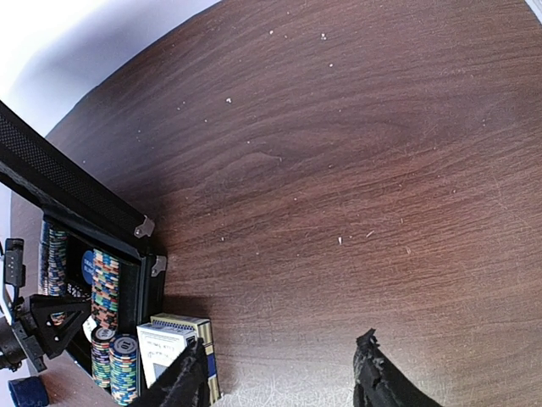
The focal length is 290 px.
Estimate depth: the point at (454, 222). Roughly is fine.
0.18 metres
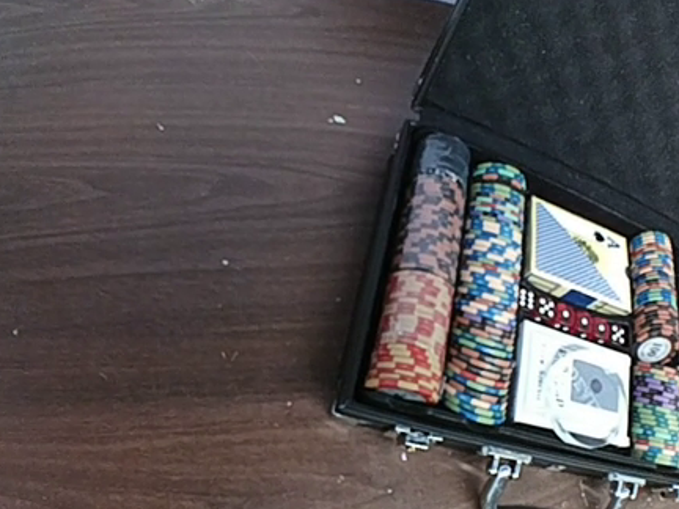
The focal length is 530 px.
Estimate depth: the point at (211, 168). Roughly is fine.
0.33 metres
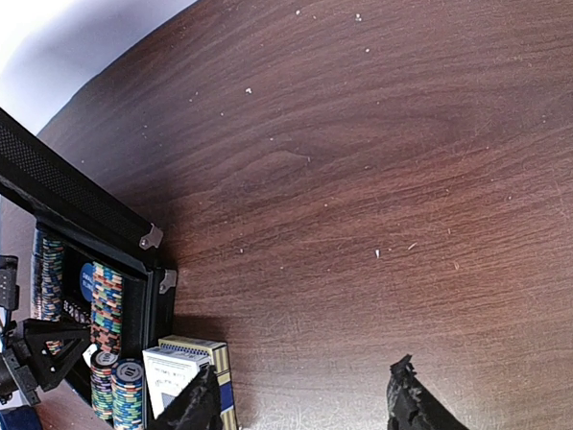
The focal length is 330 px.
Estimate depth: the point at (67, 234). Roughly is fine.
0.33 metres
